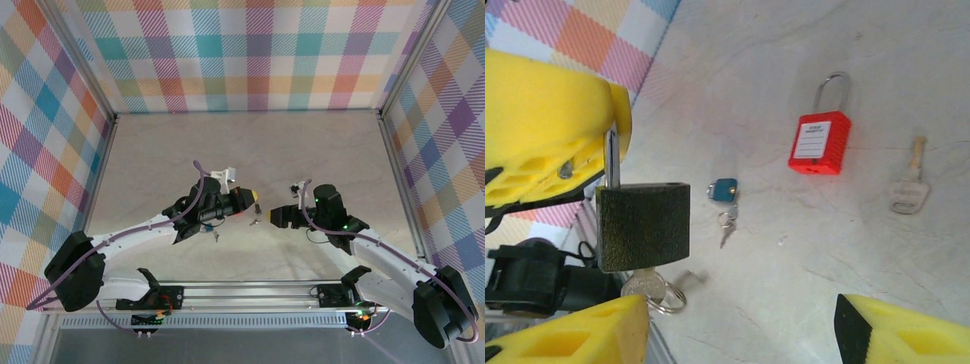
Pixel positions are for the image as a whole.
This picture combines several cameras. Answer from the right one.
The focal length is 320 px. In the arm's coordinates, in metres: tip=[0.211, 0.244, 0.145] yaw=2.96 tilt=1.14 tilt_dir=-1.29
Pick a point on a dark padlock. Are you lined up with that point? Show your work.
Dark padlock: pixel (642, 226)
Where the gripper would land if it went straight down: (905, 332)
Offset right in the image: about -0.022 m
Offset up in the image: about 0.027 m
Image right, in the arm's axes = (cos(yaw), sin(yaw)) = (cos(2.96), sin(2.96)) = (-0.984, 0.181)
Image up, in the arm's axes = (-sin(yaw), cos(yaw)) = (-0.181, -0.984)
Move = offset right * image right + offset up * image up = -0.022 * (-0.984, 0.181) + 0.027 * (-0.181, -0.984) = (0.017, -0.031) m
Target = tip + move = (0.211, 0.244) + (0.017, -0.031) = (0.228, 0.213) m
Length of the move = sqrt(0.017^2 + (-0.031)^2) = 0.035 m
Lined up (within 0.02 m)? 0.035 >= 0.02, so no
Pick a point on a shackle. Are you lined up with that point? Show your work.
Shackle: pixel (612, 160)
Where the gripper would land if it went straight down: (905, 332)
Offset right in the image: about -0.019 m
Offset up in the image: about 0.044 m
Image right, in the arm's axes = (cos(yaw), sin(yaw)) = (cos(2.96), sin(2.96)) = (-0.984, 0.181)
Image up, in the arm's axes = (-sin(yaw), cos(yaw)) = (-0.181, -0.984)
Move = offset right * image right + offset up * image up = -0.019 * (-0.984, 0.181) + 0.044 * (-0.181, -0.984) = (0.011, -0.047) m
Target = tip + move = (0.211, 0.244) + (0.011, -0.047) = (0.222, 0.197) m
Length of the move = sqrt(0.011^2 + (-0.047)^2) = 0.048 m
Lined up (within 0.02 m)? 0.048 >= 0.02, so no
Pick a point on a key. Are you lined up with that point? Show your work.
Key: pixel (645, 282)
Where the gripper would land if it went straight down: (905, 332)
Offset right in the image: about -0.036 m
Offset up in the image: about 0.013 m
Image right, in the arm's axes = (cos(yaw), sin(yaw)) = (cos(2.96), sin(2.96)) = (-0.984, 0.181)
Image up, in the arm's axes = (-sin(yaw), cos(yaw)) = (-0.181, -0.984)
Move = offset right * image right + offset up * image up = -0.036 * (-0.984, 0.181) + 0.013 * (-0.181, -0.984) = (0.033, -0.019) m
Target = tip + move = (0.211, 0.244) + (0.033, -0.019) = (0.244, 0.225) m
Length of the move = sqrt(0.033^2 + (-0.019)^2) = 0.038 m
Lined up (within 0.02 m)? 0.038 >= 0.02, so no
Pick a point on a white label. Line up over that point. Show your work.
White label: pixel (816, 142)
Where the gripper would land if it went straight down: (905, 332)
Offset right in the image: about -0.026 m
Offset up in the image: about 0.135 m
Image right, in the arm's axes = (cos(yaw), sin(yaw)) = (cos(2.96), sin(2.96)) = (-0.984, 0.181)
Image up, in the arm's axes = (-sin(yaw), cos(yaw)) = (-0.181, -0.984)
Move = offset right * image right + offset up * image up = -0.026 * (-0.984, 0.181) + 0.135 * (-0.181, -0.984) = (0.001, -0.138) m
Target = tip + move = (0.211, 0.244) + (0.001, -0.138) = (0.212, 0.106) m
Length of the move = sqrt(0.001^2 + (-0.138)^2) = 0.138 m
Lined up to begin with (within 0.02 m)? 0.138 >= 0.02, so no
